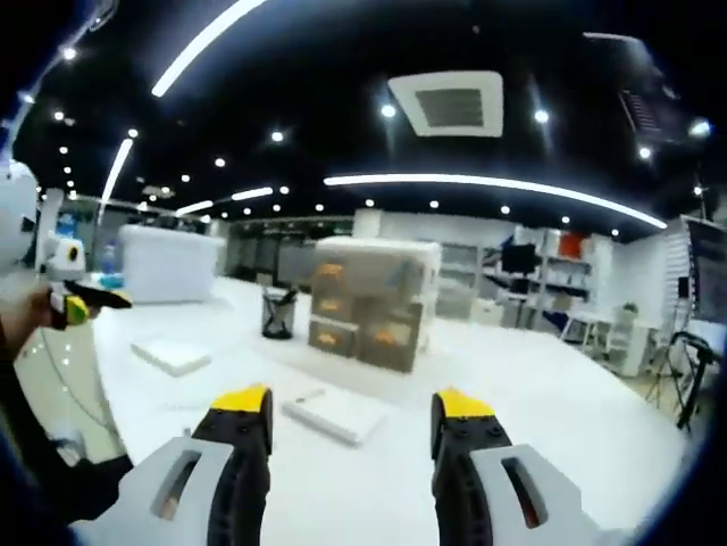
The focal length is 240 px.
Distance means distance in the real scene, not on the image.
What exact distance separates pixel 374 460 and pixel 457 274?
515.8 centimetres

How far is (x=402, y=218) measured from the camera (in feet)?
18.124

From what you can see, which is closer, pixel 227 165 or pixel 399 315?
pixel 399 315

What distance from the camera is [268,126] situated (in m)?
2.745

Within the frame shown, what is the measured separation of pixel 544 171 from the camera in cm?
244.0

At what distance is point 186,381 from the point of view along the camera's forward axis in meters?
0.256

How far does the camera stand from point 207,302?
803 millimetres

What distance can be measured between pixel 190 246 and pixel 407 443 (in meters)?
0.829

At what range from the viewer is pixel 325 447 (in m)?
0.199

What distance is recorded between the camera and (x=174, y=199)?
503.5 cm

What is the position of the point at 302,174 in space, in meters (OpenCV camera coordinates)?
(-1.038, -2.068, 4.275)

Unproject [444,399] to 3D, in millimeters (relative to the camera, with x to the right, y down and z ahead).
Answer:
(40, 53, 94)

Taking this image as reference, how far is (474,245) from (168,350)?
5348 mm

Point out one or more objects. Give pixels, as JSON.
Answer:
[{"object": "desk", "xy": [568, 398]}]

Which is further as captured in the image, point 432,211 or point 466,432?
point 432,211

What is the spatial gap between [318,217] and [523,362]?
568.4 centimetres

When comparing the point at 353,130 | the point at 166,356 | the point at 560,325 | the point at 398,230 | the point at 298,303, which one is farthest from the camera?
the point at 398,230

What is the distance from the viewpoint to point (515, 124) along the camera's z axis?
1.814 metres
